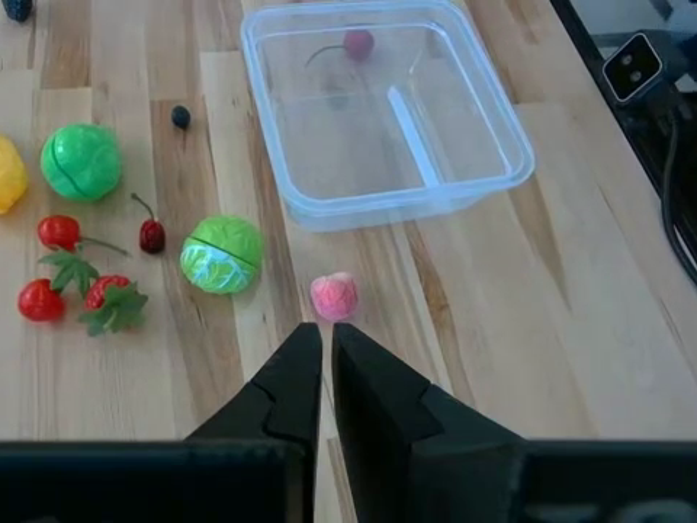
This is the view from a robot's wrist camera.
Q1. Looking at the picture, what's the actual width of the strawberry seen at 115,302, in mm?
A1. 32

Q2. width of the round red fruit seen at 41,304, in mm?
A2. 22

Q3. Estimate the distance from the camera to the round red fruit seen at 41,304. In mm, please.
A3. 284

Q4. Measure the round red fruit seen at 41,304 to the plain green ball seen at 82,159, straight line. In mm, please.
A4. 95

